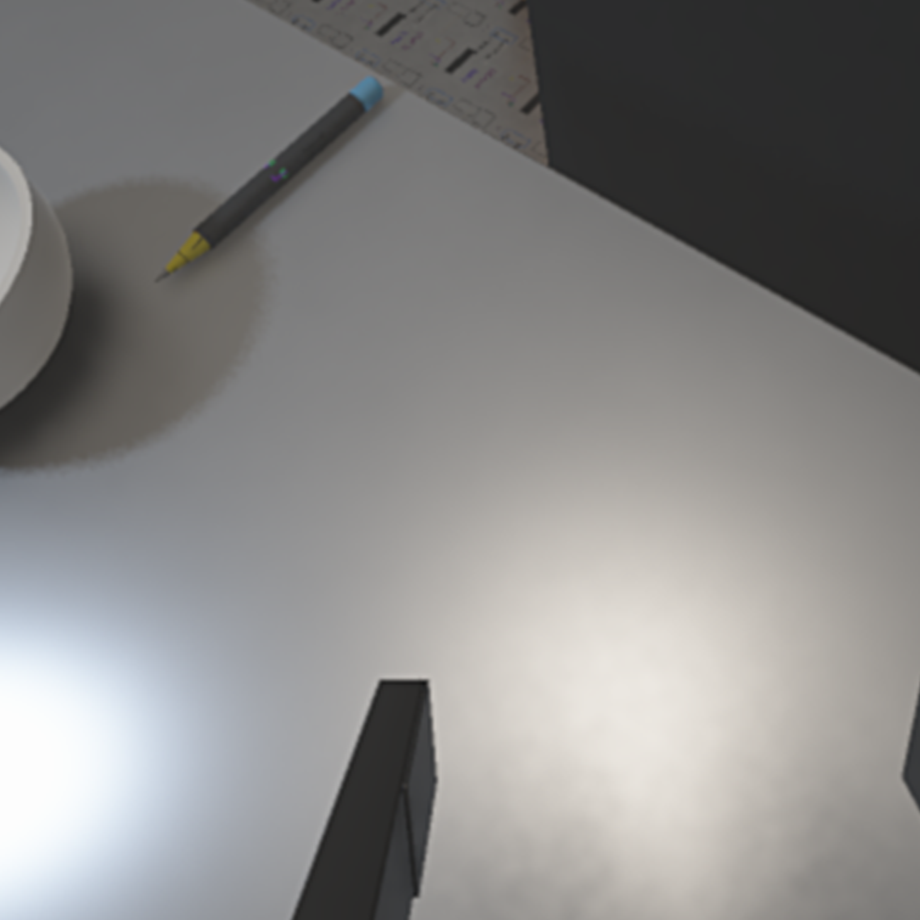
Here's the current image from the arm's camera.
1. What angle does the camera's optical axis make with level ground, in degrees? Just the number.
65
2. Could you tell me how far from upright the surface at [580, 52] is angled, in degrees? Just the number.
0
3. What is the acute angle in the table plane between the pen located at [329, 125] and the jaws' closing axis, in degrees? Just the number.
50
